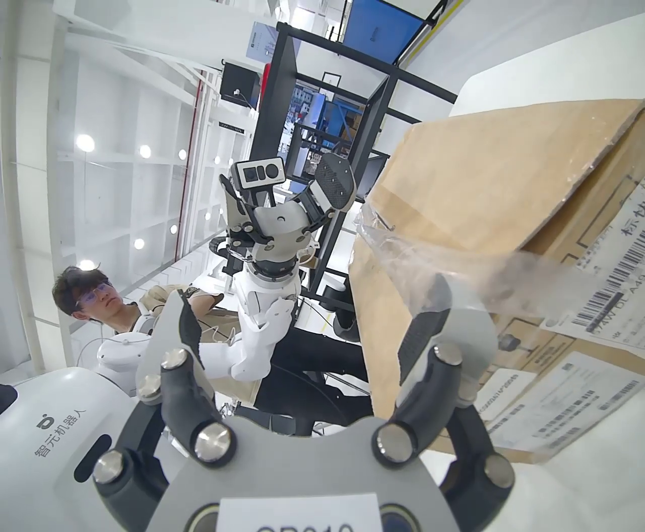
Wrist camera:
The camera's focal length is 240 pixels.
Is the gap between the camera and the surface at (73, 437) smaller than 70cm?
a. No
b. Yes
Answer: b. Yes
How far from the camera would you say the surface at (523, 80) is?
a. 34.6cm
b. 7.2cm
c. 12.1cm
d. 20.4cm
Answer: a. 34.6cm
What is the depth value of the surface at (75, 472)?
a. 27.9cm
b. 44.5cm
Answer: a. 27.9cm
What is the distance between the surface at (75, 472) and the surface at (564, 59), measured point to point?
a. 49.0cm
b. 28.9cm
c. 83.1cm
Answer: c. 83.1cm
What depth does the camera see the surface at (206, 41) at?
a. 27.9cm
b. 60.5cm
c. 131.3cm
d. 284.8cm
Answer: d. 284.8cm
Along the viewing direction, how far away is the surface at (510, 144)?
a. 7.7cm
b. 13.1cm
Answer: b. 13.1cm
